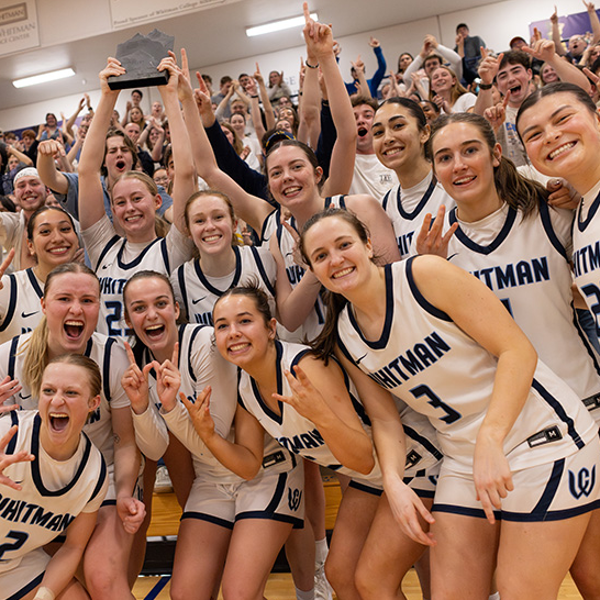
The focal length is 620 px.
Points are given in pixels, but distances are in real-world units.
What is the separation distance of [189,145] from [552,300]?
1984 millimetres

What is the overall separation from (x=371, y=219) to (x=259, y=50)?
9766mm

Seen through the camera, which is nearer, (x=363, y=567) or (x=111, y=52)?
(x=363, y=567)

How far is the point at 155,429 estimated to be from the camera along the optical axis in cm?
257

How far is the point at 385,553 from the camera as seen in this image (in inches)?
85.6

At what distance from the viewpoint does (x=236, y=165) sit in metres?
3.72

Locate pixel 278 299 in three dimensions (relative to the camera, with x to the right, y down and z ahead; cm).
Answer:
(-10, 0, 293)

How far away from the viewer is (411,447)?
2279mm

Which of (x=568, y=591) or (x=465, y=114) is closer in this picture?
(x=465, y=114)

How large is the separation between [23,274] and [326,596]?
2.23 meters

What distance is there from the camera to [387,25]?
437 inches

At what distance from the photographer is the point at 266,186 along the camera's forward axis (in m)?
3.75

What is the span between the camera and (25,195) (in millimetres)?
3890

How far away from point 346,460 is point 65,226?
1870 millimetres

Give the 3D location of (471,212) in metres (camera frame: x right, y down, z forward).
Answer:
(0.61, -0.31, 2.22)

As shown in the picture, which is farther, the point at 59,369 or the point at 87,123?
the point at 87,123

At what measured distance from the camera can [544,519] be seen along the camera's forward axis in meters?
1.80

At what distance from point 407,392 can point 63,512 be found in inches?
55.6

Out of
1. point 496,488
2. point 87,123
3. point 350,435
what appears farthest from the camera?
point 87,123

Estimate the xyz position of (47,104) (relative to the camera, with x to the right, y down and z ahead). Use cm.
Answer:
(-516, -399, 1266)

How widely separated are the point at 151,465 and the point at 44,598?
0.79 meters

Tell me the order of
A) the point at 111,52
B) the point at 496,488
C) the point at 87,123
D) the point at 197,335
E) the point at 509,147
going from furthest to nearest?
the point at 111,52 → the point at 87,123 → the point at 509,147 → the point at 197,335 → the point at 496,488

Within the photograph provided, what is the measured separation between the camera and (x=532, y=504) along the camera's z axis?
1.82 meters
